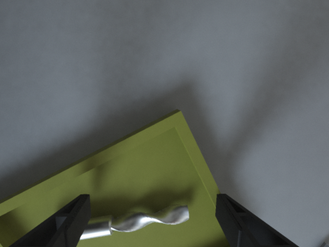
Relative to the gripper's current aim, how far over and up or down is the tray at (123, 192), in cm?

1.9 centimeters to the left, then 0.3 centimeters up

How far forward must the end effector still travel before its fingertips draw even with the tray at (123, 192), in cm?

0.9 centimeters

